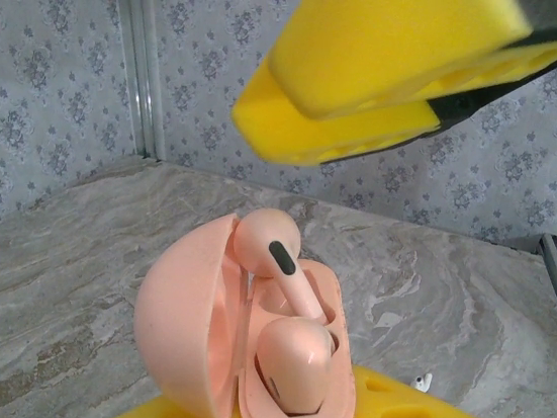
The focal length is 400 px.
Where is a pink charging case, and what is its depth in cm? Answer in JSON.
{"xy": [199, 319], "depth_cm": 6.3}
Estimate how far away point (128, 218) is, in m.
0.548
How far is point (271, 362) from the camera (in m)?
0.069
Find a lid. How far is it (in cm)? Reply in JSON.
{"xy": [190, 301], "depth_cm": 6.5}
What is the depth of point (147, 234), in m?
0.522
